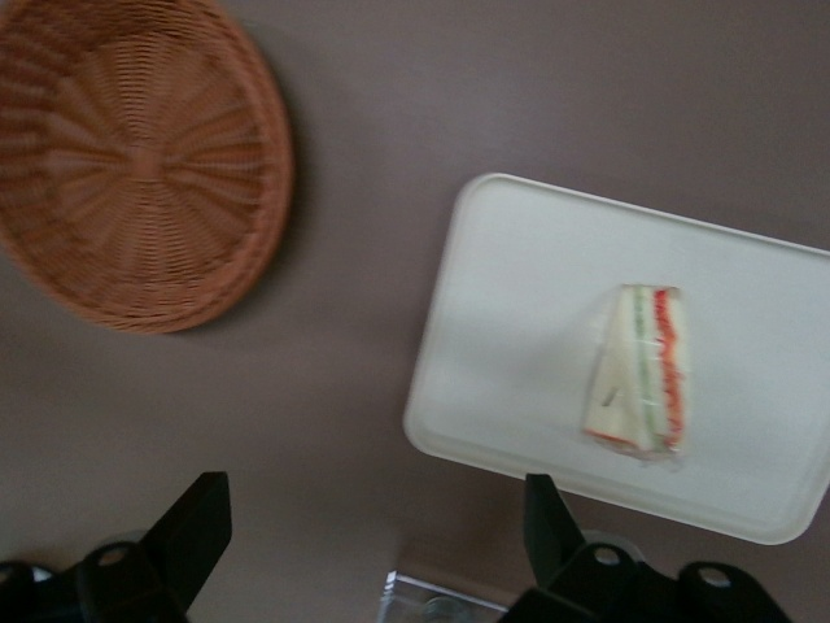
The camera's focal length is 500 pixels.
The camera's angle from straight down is 14 degrees.
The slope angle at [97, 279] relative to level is 48 degrees.
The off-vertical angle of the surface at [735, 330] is 90 degrees.
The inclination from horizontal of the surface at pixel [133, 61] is 5 degrees.
